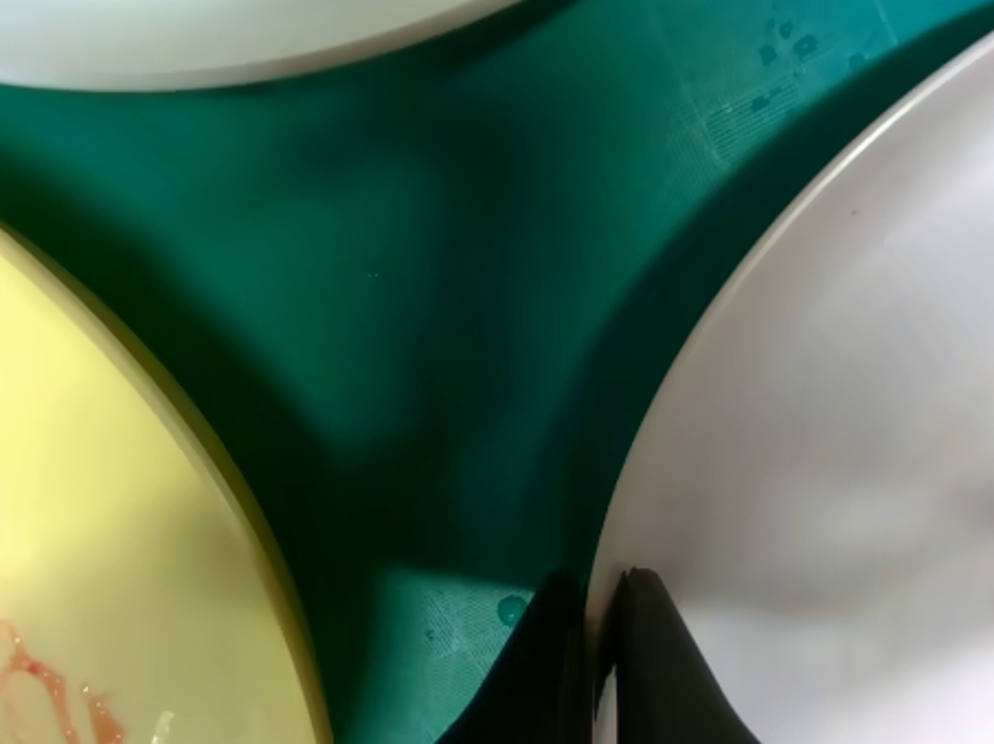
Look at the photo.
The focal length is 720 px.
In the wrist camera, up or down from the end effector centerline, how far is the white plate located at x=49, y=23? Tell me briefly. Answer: A correction of 7.1 cm up.
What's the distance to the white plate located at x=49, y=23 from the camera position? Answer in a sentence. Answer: It's about 7.8 cm away.
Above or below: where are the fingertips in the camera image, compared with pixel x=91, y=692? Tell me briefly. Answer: The fingertips appear above pixel x=91, y=692 in the camera image.
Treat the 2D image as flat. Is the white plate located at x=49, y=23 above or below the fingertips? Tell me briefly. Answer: The white plate located at x=49, y=23 appears above the fingertips in the 2D image.
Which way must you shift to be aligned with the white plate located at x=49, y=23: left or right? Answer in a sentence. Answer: Pretty sure it's left.
